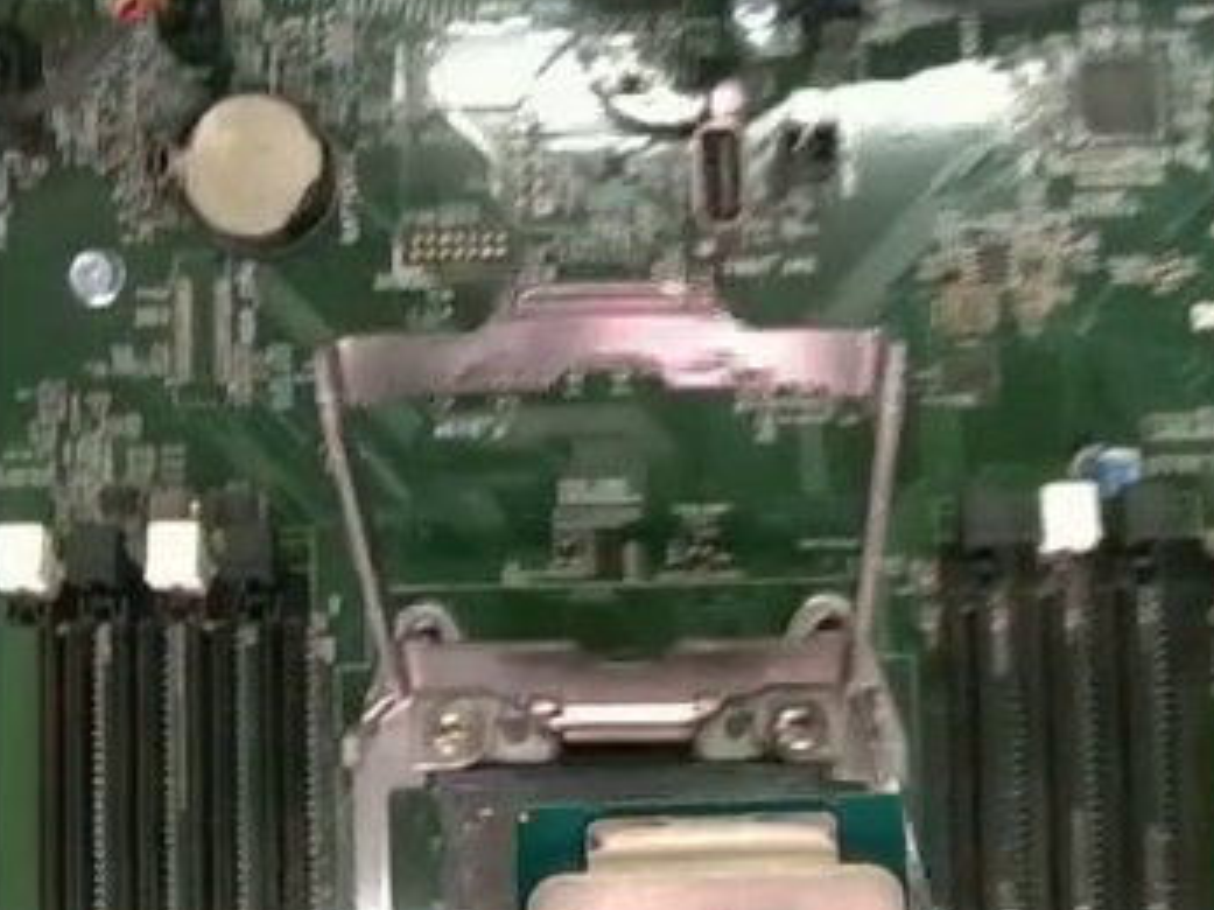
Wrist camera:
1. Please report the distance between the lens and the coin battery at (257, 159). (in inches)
7.6 inches
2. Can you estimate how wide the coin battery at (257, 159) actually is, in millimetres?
20 millimetres
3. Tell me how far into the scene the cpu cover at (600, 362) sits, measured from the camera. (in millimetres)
195 millimetres
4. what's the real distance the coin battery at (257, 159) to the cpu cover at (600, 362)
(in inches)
2.2 inches
